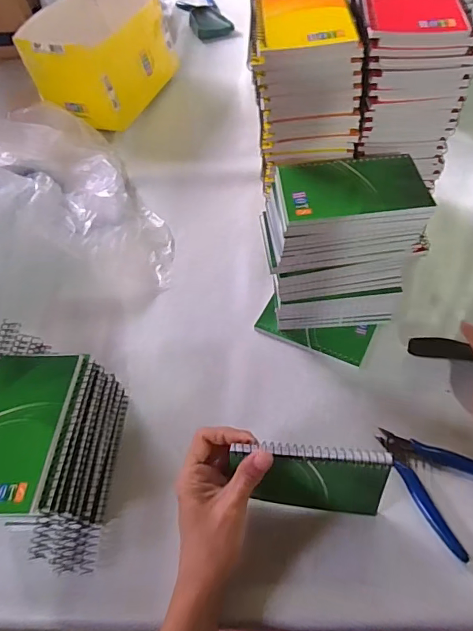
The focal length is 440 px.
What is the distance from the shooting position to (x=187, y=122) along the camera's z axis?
31.30 inches

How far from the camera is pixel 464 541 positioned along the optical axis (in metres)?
0.382

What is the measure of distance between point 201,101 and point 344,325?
56.0 centimetres

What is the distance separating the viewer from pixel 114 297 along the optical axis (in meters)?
0.578

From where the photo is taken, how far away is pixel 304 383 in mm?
483

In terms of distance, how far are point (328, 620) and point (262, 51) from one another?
18.42 inches

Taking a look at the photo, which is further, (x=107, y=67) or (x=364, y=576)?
(x=107, y=67)

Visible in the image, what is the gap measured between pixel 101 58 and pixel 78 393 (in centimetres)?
52.5

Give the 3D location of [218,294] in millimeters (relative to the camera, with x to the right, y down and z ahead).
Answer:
(-21, -30, 565)

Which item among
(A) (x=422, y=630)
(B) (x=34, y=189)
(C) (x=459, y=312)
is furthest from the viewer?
(B) (x=34, y=189)

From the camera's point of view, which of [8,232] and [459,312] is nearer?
[459,312]

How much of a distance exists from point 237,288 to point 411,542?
1.081 ft

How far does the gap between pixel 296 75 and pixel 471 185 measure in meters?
0.377

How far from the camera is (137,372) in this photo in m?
0.515

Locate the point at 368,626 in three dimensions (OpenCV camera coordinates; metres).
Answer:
(0.110, 0.251, 0.374)

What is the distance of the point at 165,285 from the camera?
57.9 cm

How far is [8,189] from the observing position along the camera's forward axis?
54.5cm

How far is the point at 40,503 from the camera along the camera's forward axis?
14.50 inches

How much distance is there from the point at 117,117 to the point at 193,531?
63.8cm

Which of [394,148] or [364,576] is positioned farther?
[394,148]

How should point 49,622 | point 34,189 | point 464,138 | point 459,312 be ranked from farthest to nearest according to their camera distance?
point 464,138 → point 34,189 → point 459,312 → point 49,622

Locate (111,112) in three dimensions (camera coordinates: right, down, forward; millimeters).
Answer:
(-200, -333, 717)

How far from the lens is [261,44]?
34.5 cm
